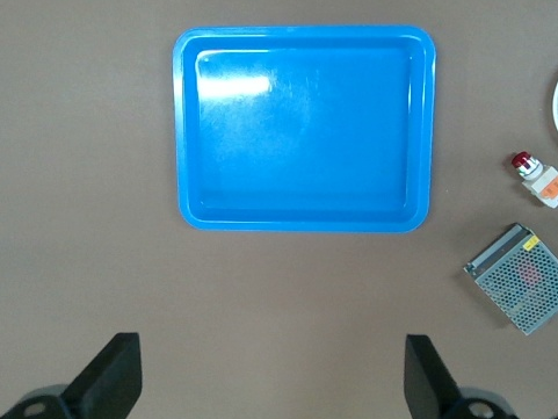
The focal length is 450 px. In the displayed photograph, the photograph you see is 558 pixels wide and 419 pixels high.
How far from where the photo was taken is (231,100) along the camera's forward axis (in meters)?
0.60

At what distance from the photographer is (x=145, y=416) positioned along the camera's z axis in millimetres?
721

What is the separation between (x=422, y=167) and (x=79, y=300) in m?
0.53

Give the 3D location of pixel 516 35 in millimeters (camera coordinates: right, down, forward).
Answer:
(308, -226, 555)

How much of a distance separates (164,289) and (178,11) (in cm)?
39.0

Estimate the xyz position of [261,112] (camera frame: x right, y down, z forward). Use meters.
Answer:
(-0.023, -0.132, 0.605)

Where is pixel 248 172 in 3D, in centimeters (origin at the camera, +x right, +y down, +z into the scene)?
(-4.1, -5.2, 62.4)

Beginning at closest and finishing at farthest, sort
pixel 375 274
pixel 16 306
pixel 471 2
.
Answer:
1. pixel 471 2
2. pixel 375 274
3. pixel 16 306

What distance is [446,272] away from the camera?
2.070 ft

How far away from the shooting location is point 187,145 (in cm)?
60.2

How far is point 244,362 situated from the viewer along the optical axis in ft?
2.25

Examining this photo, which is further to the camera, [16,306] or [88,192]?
[16,306]

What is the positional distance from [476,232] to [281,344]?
0.32 meters

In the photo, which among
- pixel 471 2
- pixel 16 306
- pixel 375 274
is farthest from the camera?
pixel 16 306

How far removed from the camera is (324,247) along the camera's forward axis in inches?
25.13

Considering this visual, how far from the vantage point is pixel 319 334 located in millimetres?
667

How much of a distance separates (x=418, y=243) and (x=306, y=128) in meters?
0.22

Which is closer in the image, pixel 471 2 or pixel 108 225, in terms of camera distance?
pixel 471 2

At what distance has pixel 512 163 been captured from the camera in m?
0.58

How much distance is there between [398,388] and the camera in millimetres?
675

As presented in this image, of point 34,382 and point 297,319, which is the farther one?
point 34,382

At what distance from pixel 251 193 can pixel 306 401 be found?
329 millimetres

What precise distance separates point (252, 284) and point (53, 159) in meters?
0.33
